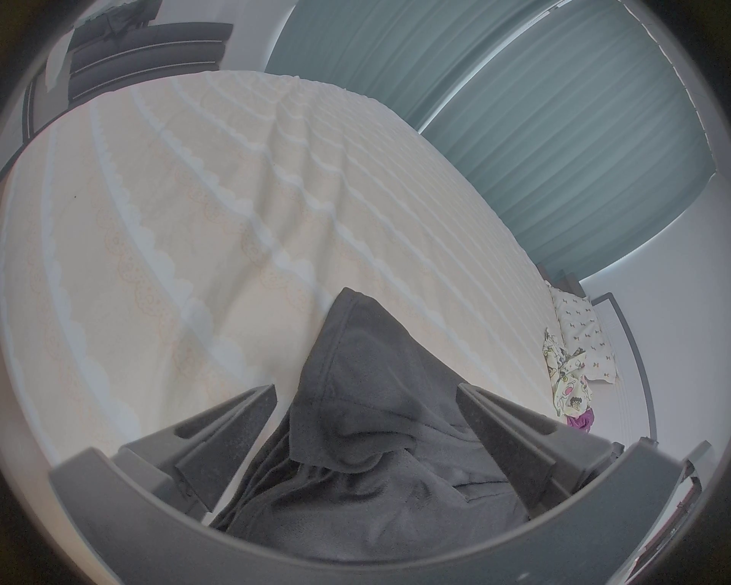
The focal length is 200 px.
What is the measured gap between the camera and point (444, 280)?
0.268 m

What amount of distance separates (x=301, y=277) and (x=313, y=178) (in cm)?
13.9

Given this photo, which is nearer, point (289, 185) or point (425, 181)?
point (289, 185)

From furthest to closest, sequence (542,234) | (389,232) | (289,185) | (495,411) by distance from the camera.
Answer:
(542,234), (389,232), (289,185), (495,411)

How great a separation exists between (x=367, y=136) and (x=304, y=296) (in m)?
0.448

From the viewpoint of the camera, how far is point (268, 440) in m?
0.089

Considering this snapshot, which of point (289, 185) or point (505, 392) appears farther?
point (505, 392)

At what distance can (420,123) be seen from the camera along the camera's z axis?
1.088 meters

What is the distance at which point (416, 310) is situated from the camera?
20.9cm

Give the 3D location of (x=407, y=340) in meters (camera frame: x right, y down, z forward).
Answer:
(0.038, 0.042, 0.170)

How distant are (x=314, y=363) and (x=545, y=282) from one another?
1.668 metres

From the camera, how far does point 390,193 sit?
0.986ft

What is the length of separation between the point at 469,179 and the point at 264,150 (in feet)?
4.945

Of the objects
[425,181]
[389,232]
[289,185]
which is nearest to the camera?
[289,185]

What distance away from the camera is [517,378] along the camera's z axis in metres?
0.287

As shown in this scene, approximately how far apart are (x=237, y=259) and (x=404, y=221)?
0.751ft

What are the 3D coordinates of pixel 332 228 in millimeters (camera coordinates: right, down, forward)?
(-31, -63, 189)

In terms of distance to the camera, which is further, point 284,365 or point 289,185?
point 289,185

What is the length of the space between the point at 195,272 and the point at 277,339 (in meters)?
0.073

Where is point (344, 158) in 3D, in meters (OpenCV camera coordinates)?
(-0.030, -0.207, 0.271)

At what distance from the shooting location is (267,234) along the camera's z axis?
148mm

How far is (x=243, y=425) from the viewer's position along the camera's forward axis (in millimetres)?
61

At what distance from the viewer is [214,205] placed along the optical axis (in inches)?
5.21
